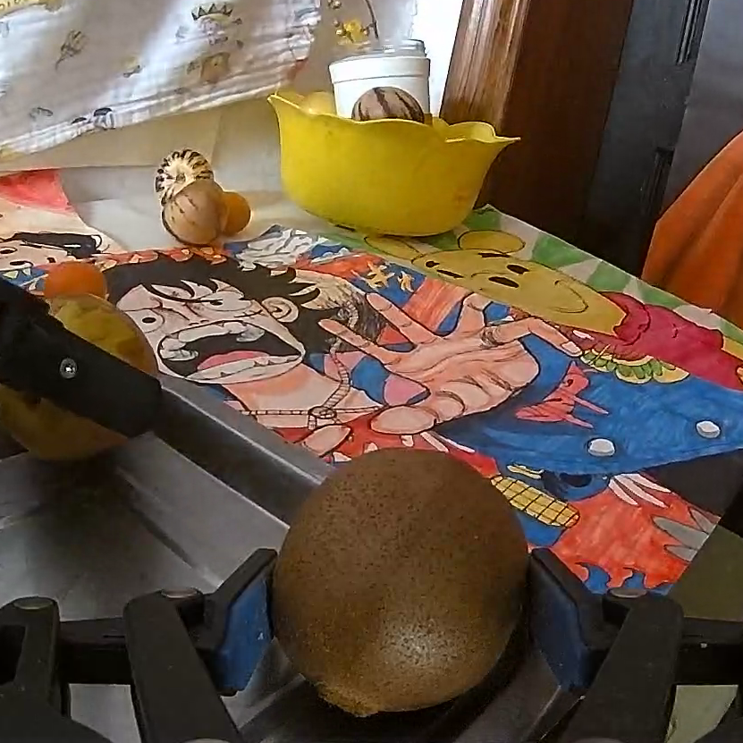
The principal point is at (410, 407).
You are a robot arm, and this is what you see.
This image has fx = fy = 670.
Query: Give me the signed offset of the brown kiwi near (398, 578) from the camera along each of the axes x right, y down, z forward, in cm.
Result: (-0.1, 3.1, 11.5)
